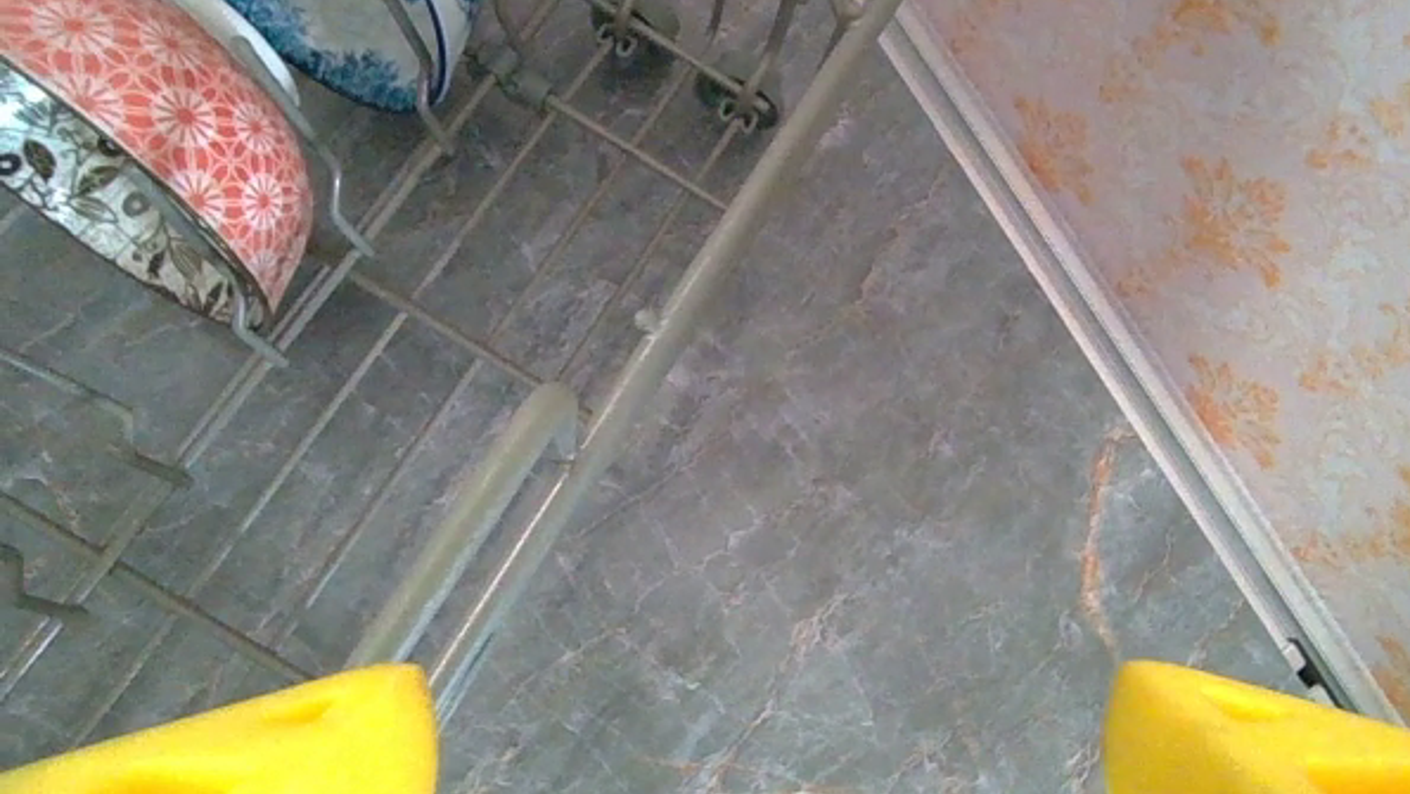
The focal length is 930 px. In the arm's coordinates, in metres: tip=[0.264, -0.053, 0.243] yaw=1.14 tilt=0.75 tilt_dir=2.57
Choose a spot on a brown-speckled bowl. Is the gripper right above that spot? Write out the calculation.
Brown-speckled bowl: at (143, 107)
Going straight down, the gripper lands at: (679, 655)
Gap right in the picture ≈ -0.127 m
Gap up in the picture ≈ 0.118 m
Picture right, in the arm's axes = (cos(yaw), sin(yaw)) = (cos(1.14), sin(1.14)) = (0.418, 0.909)
Picture up, in the arm's axes = (-sin(yaw), cos(yaw)) = (-0.909, 0.418)
Move = gap right × picture right + gap up × picture up = -0.127 × (0.418, 0.909) + 0.118 × (-0.909, 0.418) = (-0.160, -0.066) m
New position = tip + move = (0.264, -0.053) + (-0.160, -0.066) = (0.104, -0.119) m
Distance to move = √((-0.160)² + (-0.066)²) = 0.173 m
Lined up (within 0.02 m)? 0.173 ≥ 0.02, so no
